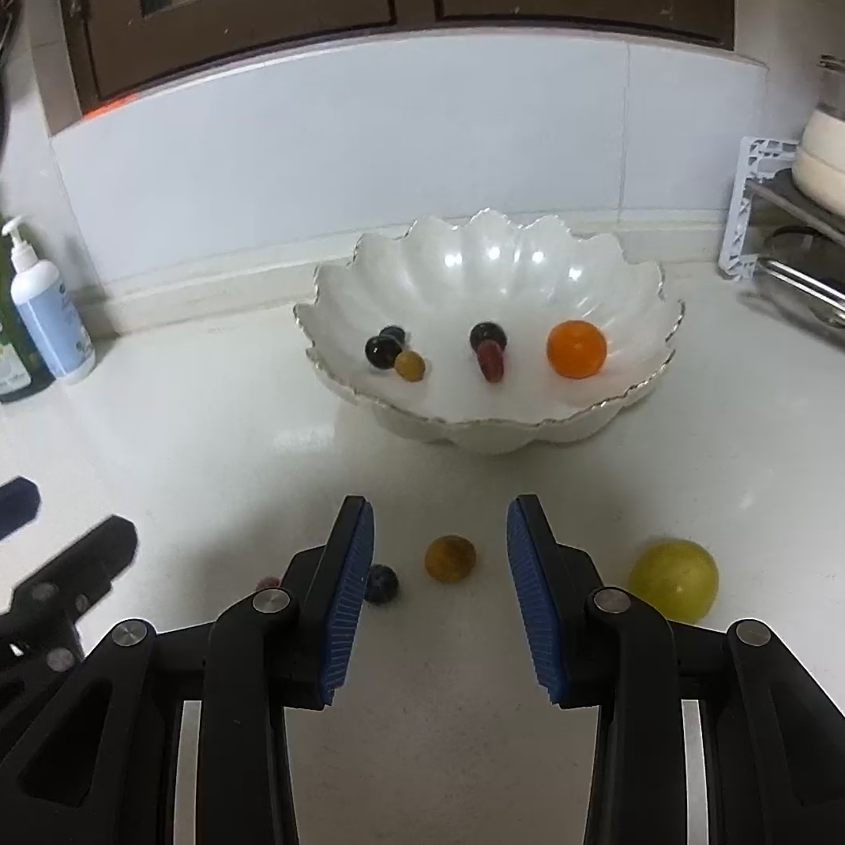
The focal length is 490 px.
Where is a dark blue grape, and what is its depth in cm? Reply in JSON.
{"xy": [382, 582], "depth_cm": 24.1}
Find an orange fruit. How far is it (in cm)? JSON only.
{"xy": [576, 350], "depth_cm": 34.3}
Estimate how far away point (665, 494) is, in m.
0.282
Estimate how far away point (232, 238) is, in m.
0.453
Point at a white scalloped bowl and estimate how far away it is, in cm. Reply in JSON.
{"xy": [646, 325], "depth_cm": 34.0}
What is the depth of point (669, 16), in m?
0.390
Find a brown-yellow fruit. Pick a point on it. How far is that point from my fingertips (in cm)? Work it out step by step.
Where the fingertips would meet: at (444, 512), depth ≈ 12.9 cm
Brown-yellow fruit: at (451, 557), depth ≈ 24.3 cm
Ahead = object depth − fingertip depth = 24.3 − 12.9 = 11.4 cm
Right of the fingertips ≈ 0.4 cm
Down from the fingertips ≈ 5.7 cm
Straight-line distance = √(ahead² + right² + down²) = √(11.4² + 0.4² + 5.7²) = 12.8 cm
